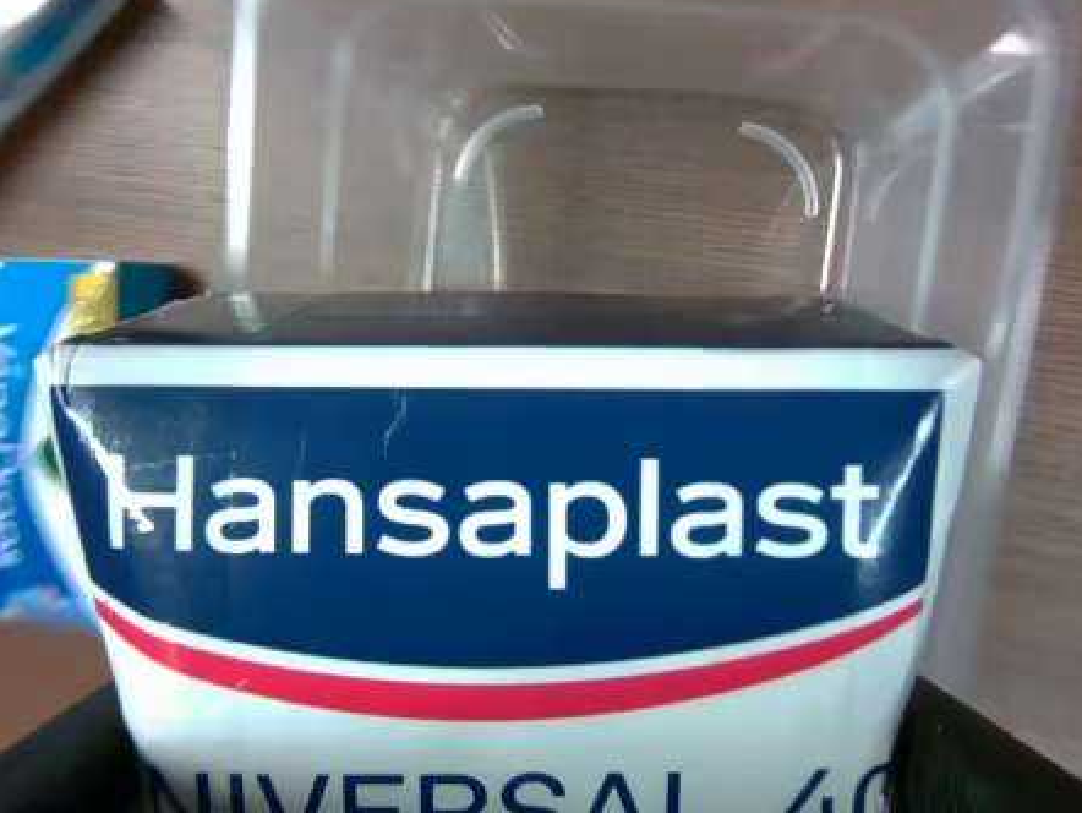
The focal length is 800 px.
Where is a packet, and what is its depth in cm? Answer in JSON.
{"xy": [515, 535], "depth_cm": 6.4}
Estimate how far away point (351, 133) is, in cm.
23.0
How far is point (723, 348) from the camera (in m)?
0.064
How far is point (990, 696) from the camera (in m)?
0.228
